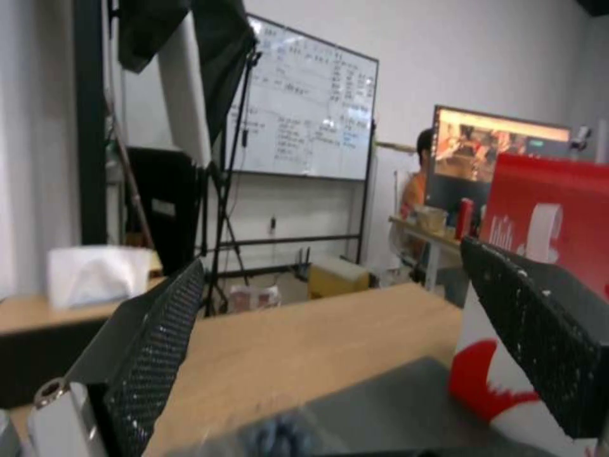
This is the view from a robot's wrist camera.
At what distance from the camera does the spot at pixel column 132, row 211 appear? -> The depth is 7.1ft.
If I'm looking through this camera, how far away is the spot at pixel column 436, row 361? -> It's roughly 1.9ft from the lens.
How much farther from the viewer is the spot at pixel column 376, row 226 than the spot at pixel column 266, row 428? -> Estimated 9.1ft.
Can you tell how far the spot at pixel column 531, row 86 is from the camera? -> It's 15.0ft away.
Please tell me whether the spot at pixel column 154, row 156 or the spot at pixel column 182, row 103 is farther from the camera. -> the spot at pixel column 154, row 156
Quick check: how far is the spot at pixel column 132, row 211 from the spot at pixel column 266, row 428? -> I get 7.1ft.
